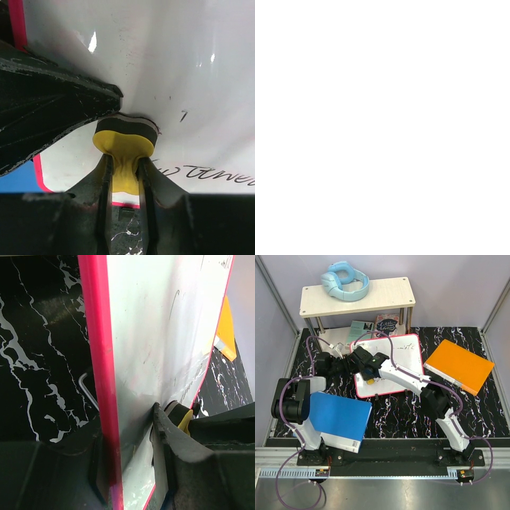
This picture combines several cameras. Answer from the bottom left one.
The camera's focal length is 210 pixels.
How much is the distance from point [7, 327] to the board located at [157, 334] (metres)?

~0.149 metres

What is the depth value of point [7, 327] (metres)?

~0.191 metres

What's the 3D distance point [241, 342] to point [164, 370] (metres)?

~0.726 metres

